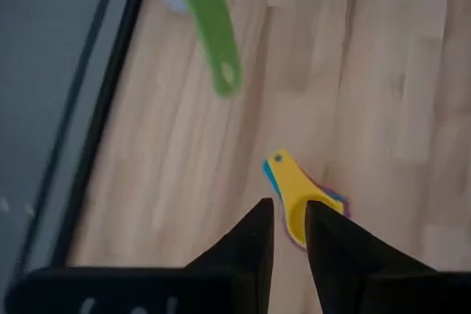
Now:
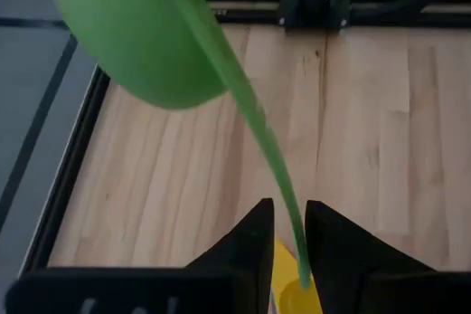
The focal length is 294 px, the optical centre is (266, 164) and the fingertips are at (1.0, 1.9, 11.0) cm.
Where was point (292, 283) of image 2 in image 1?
[305, 197]
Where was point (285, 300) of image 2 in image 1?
[296, 213]
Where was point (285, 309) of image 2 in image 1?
[295, 220]
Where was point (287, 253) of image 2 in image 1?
[301, 173]
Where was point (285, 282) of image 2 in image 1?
[297, 195]
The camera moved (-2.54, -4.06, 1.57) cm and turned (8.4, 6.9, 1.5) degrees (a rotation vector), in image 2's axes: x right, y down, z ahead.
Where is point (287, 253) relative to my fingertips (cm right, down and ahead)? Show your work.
Same point in image 1: (301, 173)
Lens distortion: small
Corrected for the turn = (301, 173) rotated by (-8.4, -6.9, -1.5) degrees = (266, 216)
Shift in y = 216 - 253 = -37 px
Pixels from centre = 216 - 164 = 52 px
Depth = (focal length × move down - pixels from centre × move ahead) / shift = (294 × (-4.06) - 52 × 1.57) / (-37) = (-1193.64 - 81.64) / (-37) = -1275.28 / (-37) = 34.5 cm
Right of the camera = (x - centre x) × depth / focal length = (287 - 266) × 34.5 / 294 = 2.5 cm
Down from the camera = (y - centre y) × depth / focal length = (253 - 164) × 34.5 / 294 = 10.4 cm
Offset = (right, down, depth) - fingertips = (2.5, 10.4, 34.5) - (1.0, 1.9, 11.0) = (1.5, 8.5, 23.5) cm
If I closed now, would that point be between the fingertips? no
